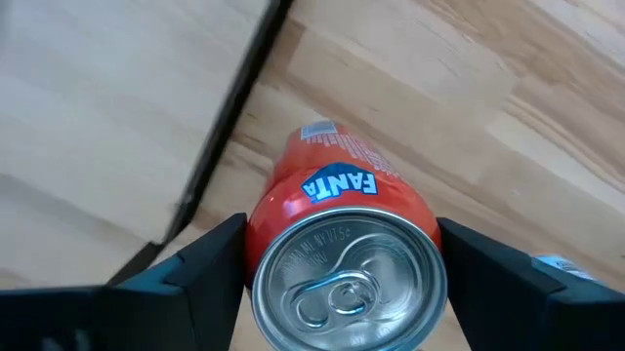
Input: Find the distance between the can seen at [346, 279] and the camera. A rough figure will do. Spell it out.
Output: nine centimetres
